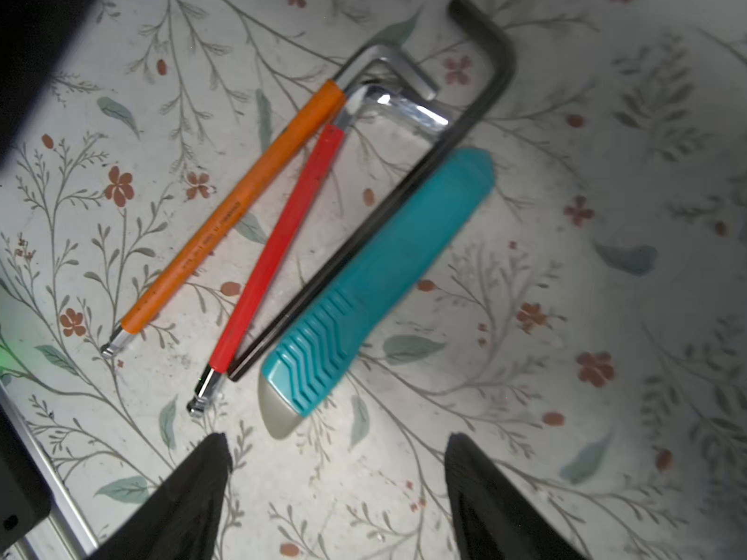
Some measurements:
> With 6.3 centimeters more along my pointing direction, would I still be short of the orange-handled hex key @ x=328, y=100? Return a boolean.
True
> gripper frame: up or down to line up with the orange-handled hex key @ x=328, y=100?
Up
